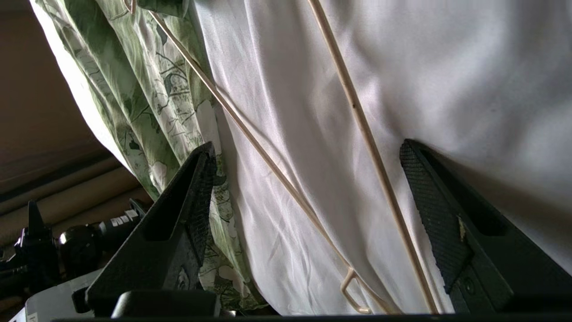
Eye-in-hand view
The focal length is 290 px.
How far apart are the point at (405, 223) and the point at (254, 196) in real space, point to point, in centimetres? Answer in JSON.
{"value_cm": 13.3}
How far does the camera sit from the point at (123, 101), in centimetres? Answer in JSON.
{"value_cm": 32.7}
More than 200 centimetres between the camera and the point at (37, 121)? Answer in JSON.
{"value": false}
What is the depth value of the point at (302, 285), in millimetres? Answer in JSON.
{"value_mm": 236}
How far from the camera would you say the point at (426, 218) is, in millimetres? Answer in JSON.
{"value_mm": 97}
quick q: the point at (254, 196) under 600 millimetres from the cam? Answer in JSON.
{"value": true}
